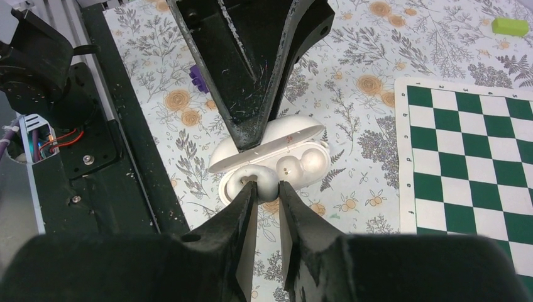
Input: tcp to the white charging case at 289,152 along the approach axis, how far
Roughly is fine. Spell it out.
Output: Nineteen millimetres.
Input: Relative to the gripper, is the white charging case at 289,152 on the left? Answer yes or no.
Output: No.
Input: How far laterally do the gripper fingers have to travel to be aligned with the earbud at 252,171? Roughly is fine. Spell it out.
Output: Left: eight millimetres.
